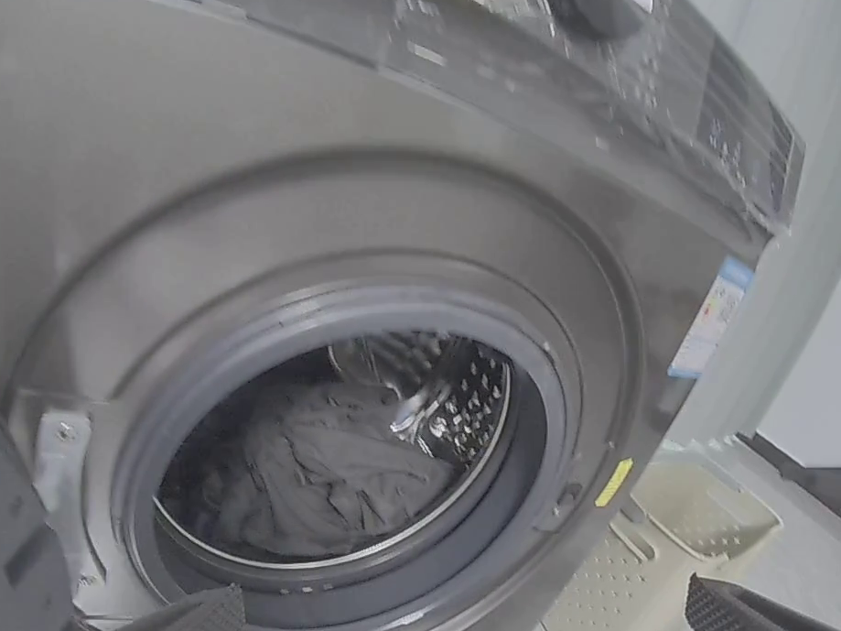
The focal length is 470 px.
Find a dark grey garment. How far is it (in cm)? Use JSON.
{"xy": [318, 478], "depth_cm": 44.3}
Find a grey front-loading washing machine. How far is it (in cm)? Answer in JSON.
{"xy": [336, 204], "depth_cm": 19.8}
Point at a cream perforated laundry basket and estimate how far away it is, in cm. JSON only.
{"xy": [616, 614], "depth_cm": 68.6}
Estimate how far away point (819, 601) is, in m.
1.172
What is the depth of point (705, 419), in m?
1.824
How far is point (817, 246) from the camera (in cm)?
162.1
